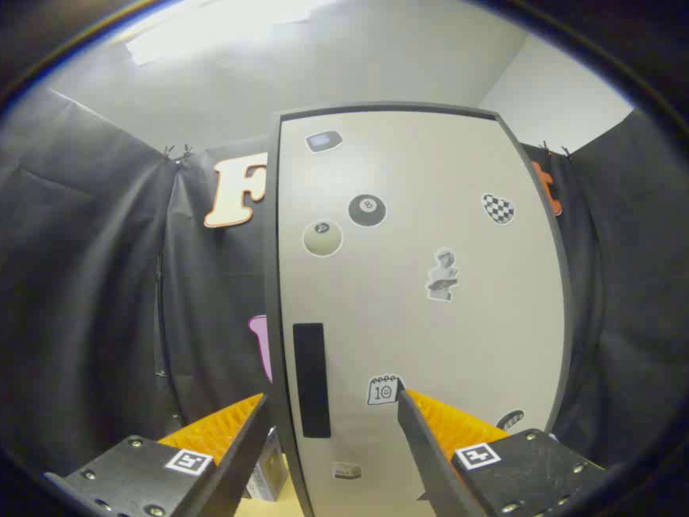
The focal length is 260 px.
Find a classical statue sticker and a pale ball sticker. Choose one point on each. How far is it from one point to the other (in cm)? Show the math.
Classical statue sticker: pixel (443, 275), depth: about 25.1 cm
Pale ball sticker: pixel (323, 237), depth: about 26.5 cm
Gap in the image plane: about 13.3 cm
Depth gap = 26.5 - 25.1 = 1.4 cm
Straight-line distance = sqrt(gap in the image plane^2 + depth gap^2) = sqrt(13.3^2 + 1.4^2) = 13.4 cm
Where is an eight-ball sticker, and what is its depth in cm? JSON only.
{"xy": [367, 209], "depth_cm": 26.5}
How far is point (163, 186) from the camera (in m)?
0.686
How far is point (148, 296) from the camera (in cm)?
65.9
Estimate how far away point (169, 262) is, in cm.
69.9
